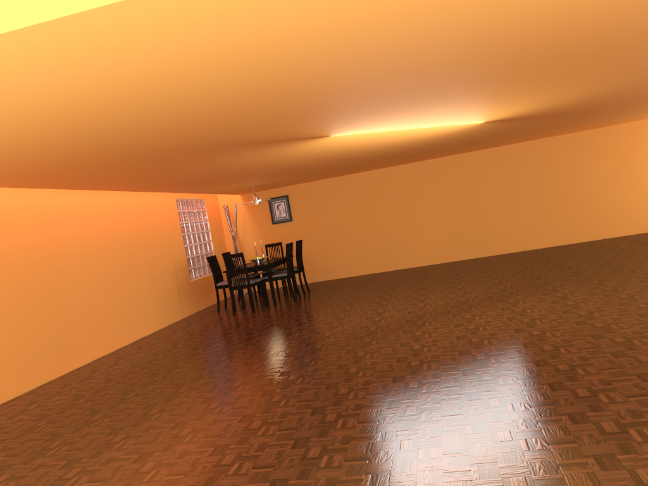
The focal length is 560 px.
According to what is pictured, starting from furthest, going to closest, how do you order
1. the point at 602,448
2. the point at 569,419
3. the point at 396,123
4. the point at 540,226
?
the point at 540,226 → the point at 396,123 → the point at 569,419 → the point at 602,448

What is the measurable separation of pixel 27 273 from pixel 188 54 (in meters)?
3.90

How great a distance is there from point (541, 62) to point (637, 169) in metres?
6.45

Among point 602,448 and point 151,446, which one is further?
point 151,446

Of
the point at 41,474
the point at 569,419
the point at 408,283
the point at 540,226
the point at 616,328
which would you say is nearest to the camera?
the point at 569,419

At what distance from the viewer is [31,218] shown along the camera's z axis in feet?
17.3

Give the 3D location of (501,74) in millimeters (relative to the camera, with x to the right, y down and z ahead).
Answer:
(1062, -1009, 3356)

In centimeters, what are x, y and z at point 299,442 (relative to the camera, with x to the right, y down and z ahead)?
(-12, 96, 270)

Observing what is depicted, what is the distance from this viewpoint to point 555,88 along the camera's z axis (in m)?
4.23

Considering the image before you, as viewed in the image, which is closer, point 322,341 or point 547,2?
point 547,2

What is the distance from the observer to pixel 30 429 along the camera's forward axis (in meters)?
3.72

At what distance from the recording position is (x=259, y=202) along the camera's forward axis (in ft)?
27.7

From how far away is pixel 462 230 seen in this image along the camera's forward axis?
9.17 meters

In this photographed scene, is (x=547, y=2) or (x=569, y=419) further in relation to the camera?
(x=569, y=419)

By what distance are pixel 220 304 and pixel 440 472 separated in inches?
274

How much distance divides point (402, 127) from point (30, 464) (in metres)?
3.67

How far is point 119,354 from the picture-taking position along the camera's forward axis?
5.93 metres

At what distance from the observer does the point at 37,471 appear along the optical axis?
2.92 m

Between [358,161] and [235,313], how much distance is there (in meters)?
2.60

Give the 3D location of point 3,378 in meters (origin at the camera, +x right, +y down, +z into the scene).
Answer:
(-2.66, 1.12, 4.65)

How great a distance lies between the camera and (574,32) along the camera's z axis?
268 cm

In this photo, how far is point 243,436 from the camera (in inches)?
115

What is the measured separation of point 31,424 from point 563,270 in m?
5.48
